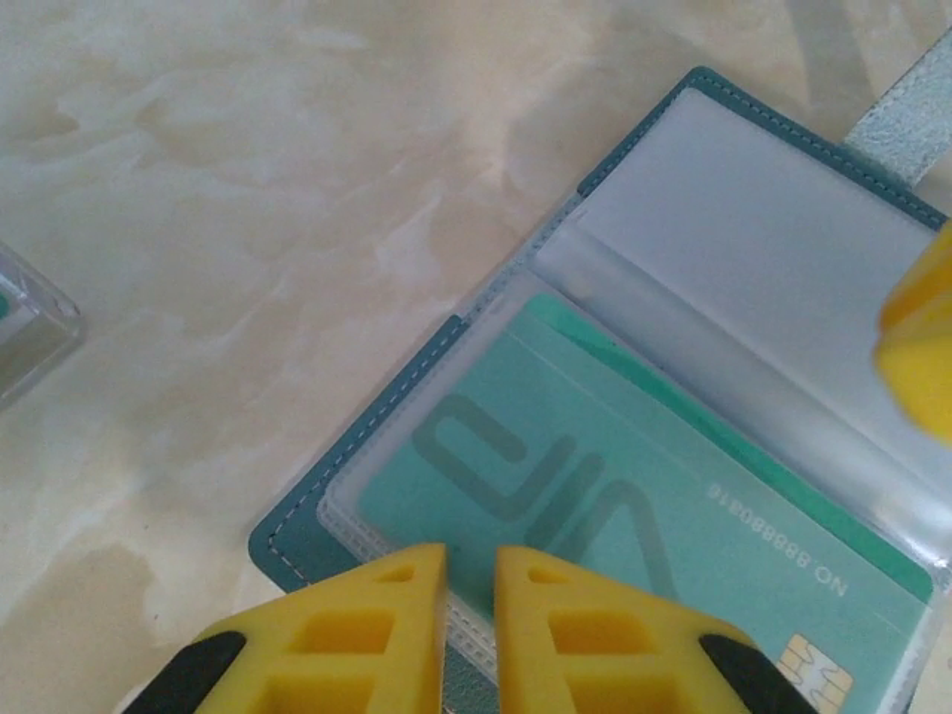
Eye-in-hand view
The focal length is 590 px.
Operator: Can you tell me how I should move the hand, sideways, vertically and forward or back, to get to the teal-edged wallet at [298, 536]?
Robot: Left 1.2 inches / up 0.0 inches / forward 0.3 inches.
